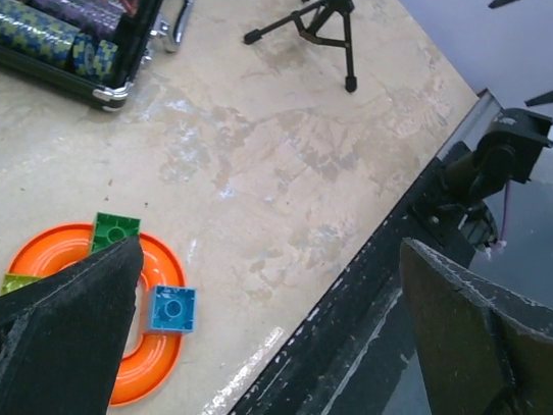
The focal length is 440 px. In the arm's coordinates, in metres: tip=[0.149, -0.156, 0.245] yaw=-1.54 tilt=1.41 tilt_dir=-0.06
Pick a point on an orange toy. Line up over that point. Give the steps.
Orange toy: at (56, 249)
Spot straight below the gripper: (118, 349)
Offset right in the picture ≈ -0.059 m
Offset up in the picture ≈ 0.063 m
Picture right, in the arm's axes = (cos(yaw), sin(yaw)) = (cos(-1.54), sin(-1.54)) = (0.031, -1.000)
Picture up, in the arm's axes = (-sin(yaw), cos(yaw)) = (1.000, 0.031)
Move = offset right × picture right + offset up × picture up = -0.059 × (0.031, -1.000) + 0.063 × (1.000, 0.031) = (0.061, 0.061) m
Target = tip + move = (0.149, -0.156) + (0.061, 0.061) = (0.210, -0.095) m
Length of the move = √(0.061² + 0.061²) = 0.086 m
Lined up before moving (within 0.02 m)? 0.086 ≥ 0.02, so no
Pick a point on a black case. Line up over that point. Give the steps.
Black case: at (144, 27)
Spot straight below the gripper: (118, 349)
Offset right in the picture ≈ -0.042 m, ignoring height (the point only appears right of the landing spot because of the viewpoint)
Offset up in the picture ≈ 0.279 m
Picture right, in the arm's axes = (cos(yaw), sin(yaw)) = (cos(-1.54), sin(-1.54)) = (0.031, -1.000)
Picture up, in the arm's axes = (-sin(yaw), cos(yaw)) = (1.000, 0.031)
Move = offset right × picture right + offset up × picture up = -0.042 × (0.031, -1.000) + 0.279 × (1.000, 0.031) = (0.278, 0.051) m
Target = tip + move = (0.149, -0.156) + (0.278, 0.051) = (0.427, -0.105) m
Length of the move = √(0.278² + 0.051²) = 0.283 m
Lined up before moving (within 0.02 m)? 0.283 ≥ 0.02, so no
